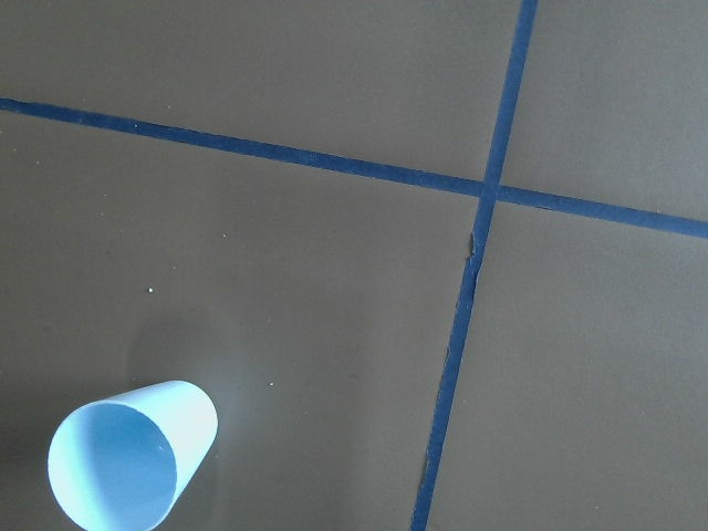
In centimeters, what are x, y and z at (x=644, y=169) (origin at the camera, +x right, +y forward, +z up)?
(18.1, 32.0, 5.9)

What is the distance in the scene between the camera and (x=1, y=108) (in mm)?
364

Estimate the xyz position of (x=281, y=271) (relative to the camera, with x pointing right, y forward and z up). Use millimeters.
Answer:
(-50, 347, -5)

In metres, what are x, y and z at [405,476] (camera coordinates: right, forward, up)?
(0.034, 0.344, -0.143)

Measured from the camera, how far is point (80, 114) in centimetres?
35.8

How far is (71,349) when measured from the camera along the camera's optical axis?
36.6 centimetres

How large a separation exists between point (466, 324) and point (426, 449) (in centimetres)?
8.8

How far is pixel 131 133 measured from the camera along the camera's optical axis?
1.164 ft

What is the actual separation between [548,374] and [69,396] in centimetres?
33.4

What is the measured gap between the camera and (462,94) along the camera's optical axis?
1.082 feet

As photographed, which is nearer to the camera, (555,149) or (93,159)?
(555,149)

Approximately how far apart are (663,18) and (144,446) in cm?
43.5

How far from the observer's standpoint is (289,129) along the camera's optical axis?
0.343 meters

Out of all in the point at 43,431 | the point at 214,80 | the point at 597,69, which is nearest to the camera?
the point at 597,69

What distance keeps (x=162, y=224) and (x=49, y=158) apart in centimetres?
9.6

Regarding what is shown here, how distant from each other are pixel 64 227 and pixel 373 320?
0.228 m

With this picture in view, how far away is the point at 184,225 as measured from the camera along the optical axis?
1.159ft

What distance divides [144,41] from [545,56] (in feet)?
0.879

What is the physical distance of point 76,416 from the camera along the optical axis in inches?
11.23

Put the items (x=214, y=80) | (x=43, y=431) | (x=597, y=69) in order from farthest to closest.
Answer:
(x=43, y=431) → (x=214, y=80) → (x=597, y=69)

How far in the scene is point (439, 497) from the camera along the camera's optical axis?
1.122 feet

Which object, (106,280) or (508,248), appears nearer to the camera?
(508,248)

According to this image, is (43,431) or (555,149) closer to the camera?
(555,149)
